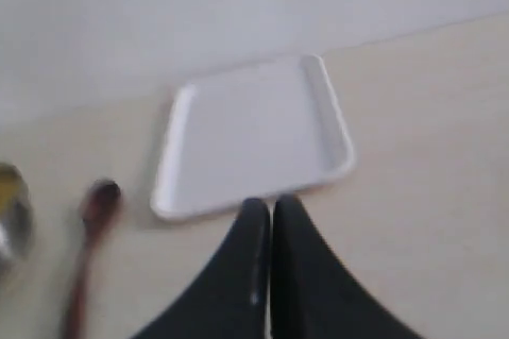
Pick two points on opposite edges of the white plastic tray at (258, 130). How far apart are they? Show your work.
Actual span ≈ 19.4 cm
Opposite edges: (162, 157), (339, 110)
Span in the image = √((339 − 162)² + (157 − 110)²) = 183 px
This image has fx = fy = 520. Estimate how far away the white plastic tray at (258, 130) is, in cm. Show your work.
Distance from the camera = focal length × actual span / span in the image = 520 × 19.4 / 183 = 55.1 cm
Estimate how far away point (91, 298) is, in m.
0.425
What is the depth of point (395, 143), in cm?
48.8
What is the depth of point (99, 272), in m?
0.448
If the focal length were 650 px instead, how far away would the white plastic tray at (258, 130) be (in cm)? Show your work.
Distance from the camera = focal length × actual span / span in the image = 650 × 19.4 / 183 = 68.9 cm
